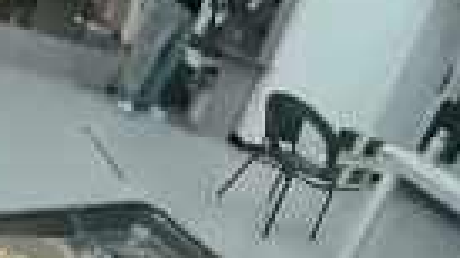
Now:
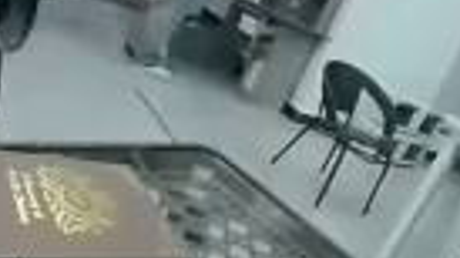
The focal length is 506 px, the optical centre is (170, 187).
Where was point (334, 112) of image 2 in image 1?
[278, 141]
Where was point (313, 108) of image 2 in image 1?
[258, 138]
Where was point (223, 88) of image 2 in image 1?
[169, 121]
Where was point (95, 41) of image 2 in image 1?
[41, 76]
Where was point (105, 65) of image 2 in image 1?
[53, 99]
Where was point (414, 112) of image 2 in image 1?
[357, 137]
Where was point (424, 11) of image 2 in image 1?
[364, 39]
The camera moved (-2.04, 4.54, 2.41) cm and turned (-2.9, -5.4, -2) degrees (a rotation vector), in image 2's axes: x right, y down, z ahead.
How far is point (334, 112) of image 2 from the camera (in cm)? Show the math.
Match in image 1: (278, 141)
Lens distortion: small
With the camera's turn undone = (278, 141) rotated by (2.9, 5.4, 2) degrees = (332, 118)
Disparity in y = 118 − 112 = 6 px, too small to triangulate
Depth by eye ≈ 266.5 cm
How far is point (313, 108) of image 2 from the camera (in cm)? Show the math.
Match in image 1: (258, 138)
Lens distortion: small
With the camera's turn undone = (258, 138) rotated by (2.9, 5.4, 2) degrees = (311, 115)
Disparity in y = 115 − 108 = 7 px, too small to triangulate
Depth by eye ≈ 376.0 cm
